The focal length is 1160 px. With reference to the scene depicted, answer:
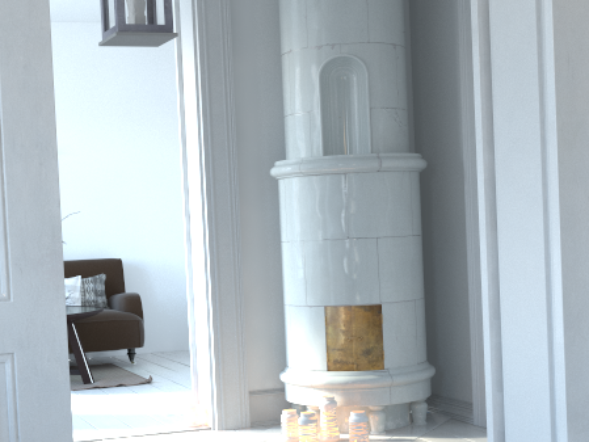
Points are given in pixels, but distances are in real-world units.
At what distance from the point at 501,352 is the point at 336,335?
2257 mm

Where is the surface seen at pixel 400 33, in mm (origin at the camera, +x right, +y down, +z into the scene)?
(514, -912, 5785)

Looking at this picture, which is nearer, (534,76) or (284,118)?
(534,76)

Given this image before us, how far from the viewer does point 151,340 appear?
9.86 metres

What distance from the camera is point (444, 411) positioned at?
6070 mm

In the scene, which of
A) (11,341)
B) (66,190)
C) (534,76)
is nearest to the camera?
(11,341)

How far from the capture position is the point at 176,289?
9.95 metres

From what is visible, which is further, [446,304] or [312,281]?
[446,304]

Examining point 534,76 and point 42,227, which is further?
point 534,76

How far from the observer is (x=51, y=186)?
2539 mm

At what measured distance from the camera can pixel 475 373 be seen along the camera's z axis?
5.73 m

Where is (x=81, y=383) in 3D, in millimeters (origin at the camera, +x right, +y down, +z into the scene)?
(-1475, 1129, 7958)

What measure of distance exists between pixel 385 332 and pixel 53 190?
3.24 m

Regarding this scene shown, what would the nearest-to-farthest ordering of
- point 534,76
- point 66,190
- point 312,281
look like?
point 534,76, point 312,281, point 66,190

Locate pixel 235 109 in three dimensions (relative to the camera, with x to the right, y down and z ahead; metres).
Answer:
(-0.30, -0.57, 5.99)

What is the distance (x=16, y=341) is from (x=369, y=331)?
322 cm

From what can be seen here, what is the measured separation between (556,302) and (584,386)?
228mm

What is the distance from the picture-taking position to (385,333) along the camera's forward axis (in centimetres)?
557

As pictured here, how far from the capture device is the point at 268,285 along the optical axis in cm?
603

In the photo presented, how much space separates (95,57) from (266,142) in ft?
13.5

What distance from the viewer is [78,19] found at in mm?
9570

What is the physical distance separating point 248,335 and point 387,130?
1269mm

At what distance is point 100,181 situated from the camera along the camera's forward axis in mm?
9733
